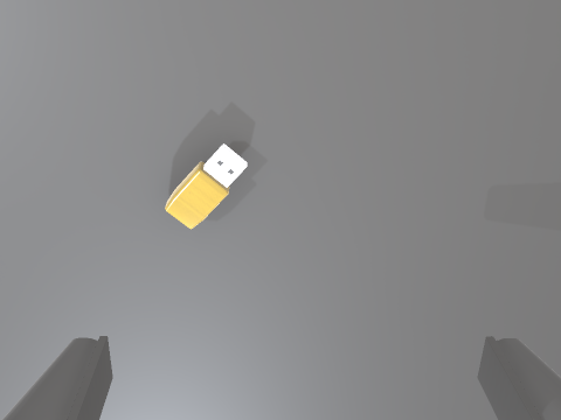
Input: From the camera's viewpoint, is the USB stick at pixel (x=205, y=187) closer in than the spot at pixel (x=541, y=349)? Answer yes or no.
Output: yes
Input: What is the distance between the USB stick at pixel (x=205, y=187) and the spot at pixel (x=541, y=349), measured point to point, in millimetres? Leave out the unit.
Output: 176
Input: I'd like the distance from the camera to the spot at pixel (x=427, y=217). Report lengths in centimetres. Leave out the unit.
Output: 24.4
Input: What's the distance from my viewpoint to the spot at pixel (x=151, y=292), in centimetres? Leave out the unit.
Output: 25.5
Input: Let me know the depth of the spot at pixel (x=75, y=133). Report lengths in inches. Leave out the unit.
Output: 8.8
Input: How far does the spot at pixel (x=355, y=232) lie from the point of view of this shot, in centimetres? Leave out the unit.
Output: 24.6
